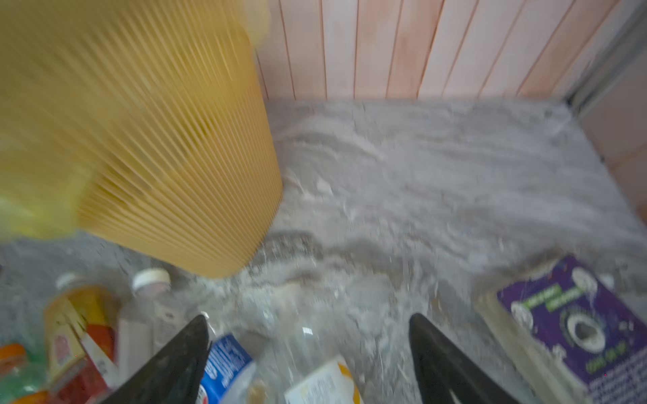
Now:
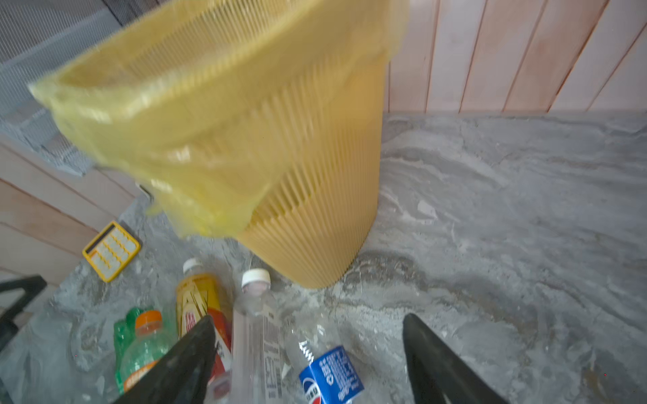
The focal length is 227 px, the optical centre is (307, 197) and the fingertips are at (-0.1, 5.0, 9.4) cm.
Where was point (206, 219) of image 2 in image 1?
[24, 216]
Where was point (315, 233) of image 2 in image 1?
[199, 217]
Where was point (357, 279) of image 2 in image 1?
[262, 261]
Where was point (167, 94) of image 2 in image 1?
out of view
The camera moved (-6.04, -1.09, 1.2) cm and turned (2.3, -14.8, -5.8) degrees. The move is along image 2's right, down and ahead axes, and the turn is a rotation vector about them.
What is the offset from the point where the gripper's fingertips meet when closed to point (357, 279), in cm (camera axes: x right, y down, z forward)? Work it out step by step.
Same point in image 1: (262, 261)
Lens distortion: small
With the camera's turn undone = (262, 261) rotated by (-2.3, 14.8, 5.8) degrees = (314, 268)
Disparity in x = 314 - 357 = -43 px
Pixels from centre = 314 - 307 = 7 px
Depth = (focal length * move right - pixels from centre * move ahead) / disparity = (227 * (-6.04) - 7 * 1.2) / (-43) = (-1371.08 - 8.4) / (-43) = -1379.48 / (-43) = 32.1 cm
Right of the camera ≈ 7.0 cm
Down from the camera ≈ 10.9 cm
From the fingertips = (right, down, depth) - fingertips = (7.0, 10.9, 32.1) - (-0.1, 5.0, 9.4) = (7.1, 5.9, 22.7) cm
Would closing now pinch that exact spot? no
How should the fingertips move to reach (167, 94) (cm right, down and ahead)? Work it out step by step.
Same point in image 1: out of view, so can't triangulate
Estimated depth ≈ 8.1 cm
Right of the camera ≈ -5.0 cm
Down from the camera ≈ -3.5 cm
From the fingertips = (right, down, depth) - fingertips = (-5.0, -3.5, 8.1) - (-0.1, 5.0, 9.4) = (-4.9, -8.5, -1.3) cm
Would closing now pinch that exact spot? no
